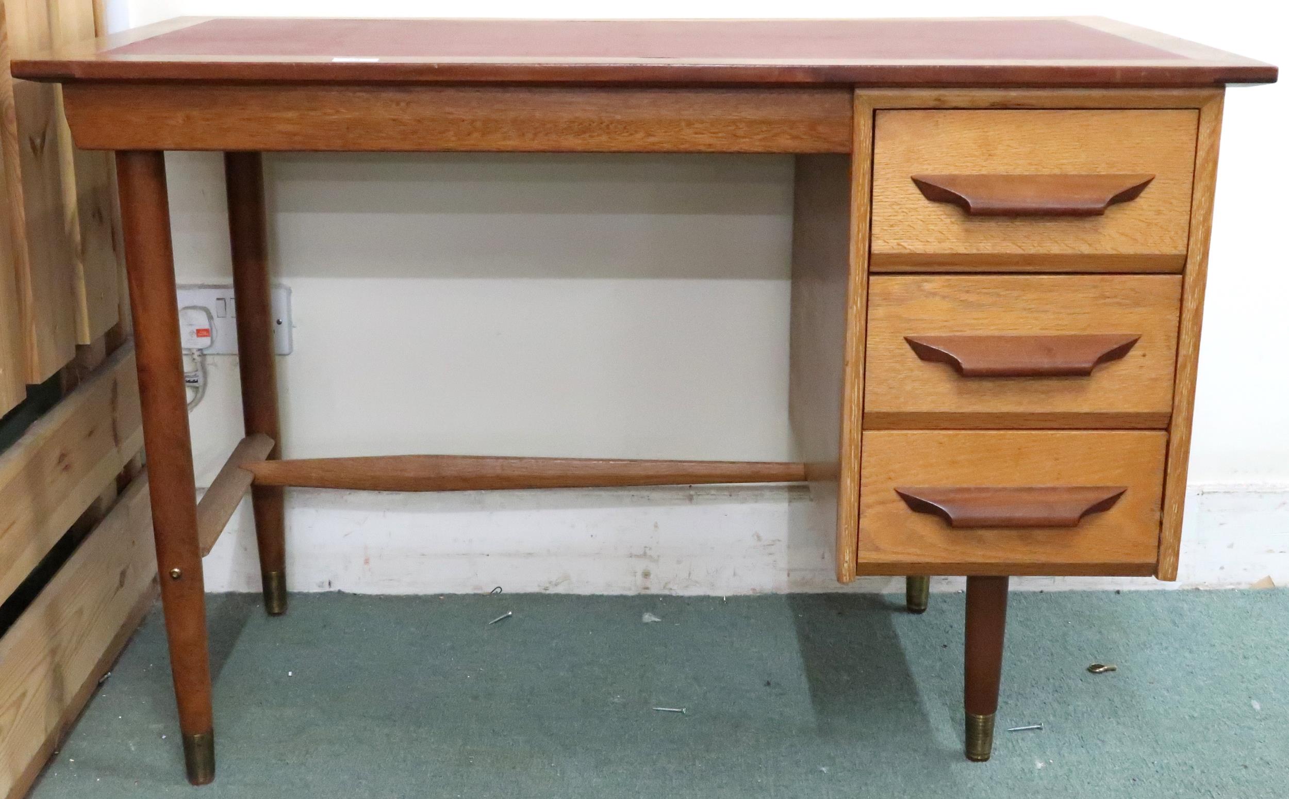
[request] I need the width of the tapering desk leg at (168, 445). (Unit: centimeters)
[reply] ~4.3 cm.
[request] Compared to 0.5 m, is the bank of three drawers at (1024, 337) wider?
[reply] No.
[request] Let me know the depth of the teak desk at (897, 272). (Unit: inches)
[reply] ~73.3 in.
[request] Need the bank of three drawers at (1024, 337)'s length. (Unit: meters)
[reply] ~0.455 m.
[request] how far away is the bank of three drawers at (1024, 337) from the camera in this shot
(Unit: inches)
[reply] ~73.8 in.
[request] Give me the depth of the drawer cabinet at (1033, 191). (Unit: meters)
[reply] ~1.830 m.
